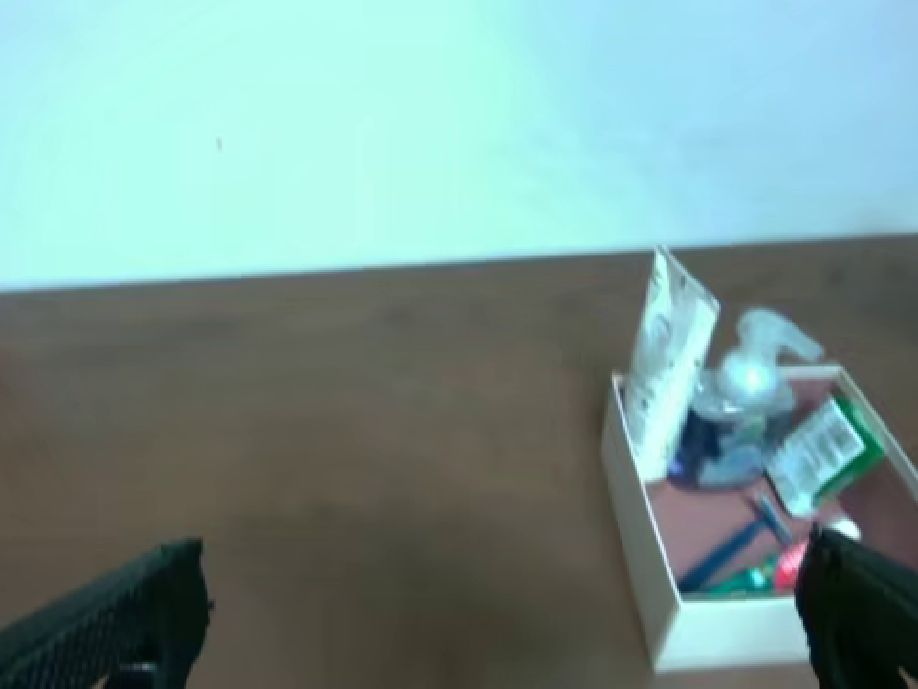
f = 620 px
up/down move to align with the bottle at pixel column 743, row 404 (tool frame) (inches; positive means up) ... -6.4
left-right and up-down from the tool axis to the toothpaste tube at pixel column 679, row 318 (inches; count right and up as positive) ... (+4.8, -3.5)
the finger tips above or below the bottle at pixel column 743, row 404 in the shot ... below
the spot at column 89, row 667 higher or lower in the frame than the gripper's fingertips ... lower
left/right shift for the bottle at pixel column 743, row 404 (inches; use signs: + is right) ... +7.2
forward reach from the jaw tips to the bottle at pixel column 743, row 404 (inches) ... 12.3
